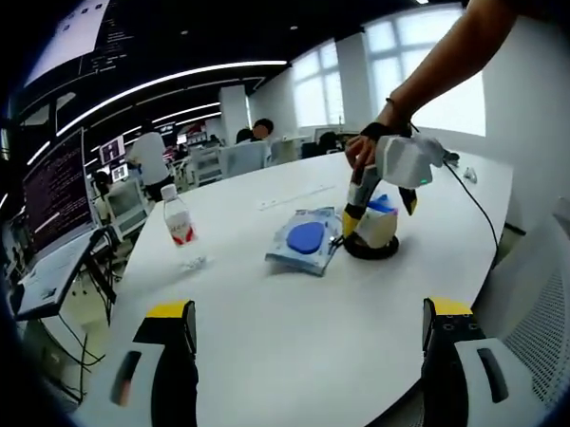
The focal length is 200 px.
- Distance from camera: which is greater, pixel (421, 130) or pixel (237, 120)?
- pixel (237, 120)
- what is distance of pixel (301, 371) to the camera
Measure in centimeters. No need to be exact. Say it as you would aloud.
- eighteen centimetres
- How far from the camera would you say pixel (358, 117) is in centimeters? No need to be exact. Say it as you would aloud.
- two hundred eighty-four centimetres
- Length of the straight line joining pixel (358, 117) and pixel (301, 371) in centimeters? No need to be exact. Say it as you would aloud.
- three hundred thirty-nine centimetres
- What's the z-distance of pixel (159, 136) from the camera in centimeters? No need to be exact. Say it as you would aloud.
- two hundred twenty-two centimetres
